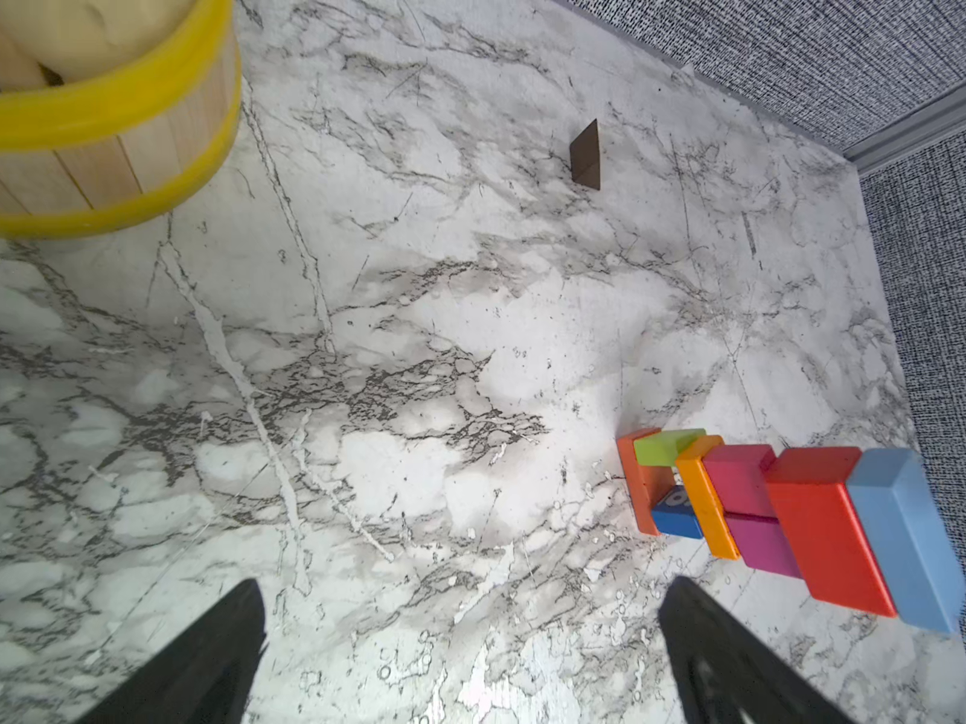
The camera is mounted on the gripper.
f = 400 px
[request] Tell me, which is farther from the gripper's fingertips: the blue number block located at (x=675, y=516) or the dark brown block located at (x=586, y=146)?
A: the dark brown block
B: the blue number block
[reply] A: the dark brown block
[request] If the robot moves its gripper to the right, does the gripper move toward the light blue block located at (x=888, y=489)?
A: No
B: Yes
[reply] B: Yes
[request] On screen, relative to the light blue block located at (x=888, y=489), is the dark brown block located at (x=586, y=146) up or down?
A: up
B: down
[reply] A: up
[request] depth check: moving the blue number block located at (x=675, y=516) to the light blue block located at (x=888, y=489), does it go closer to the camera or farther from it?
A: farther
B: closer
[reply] B: closer
